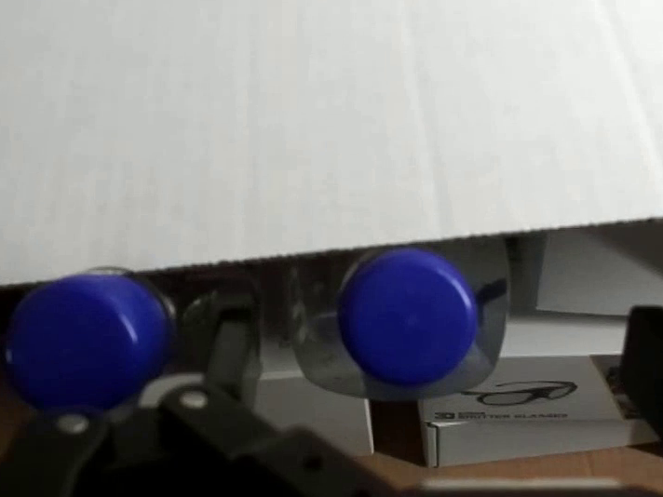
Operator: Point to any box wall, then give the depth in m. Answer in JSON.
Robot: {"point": [275, 100], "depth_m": 0.182}
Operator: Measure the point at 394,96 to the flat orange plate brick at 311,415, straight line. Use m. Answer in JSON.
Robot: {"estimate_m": null}
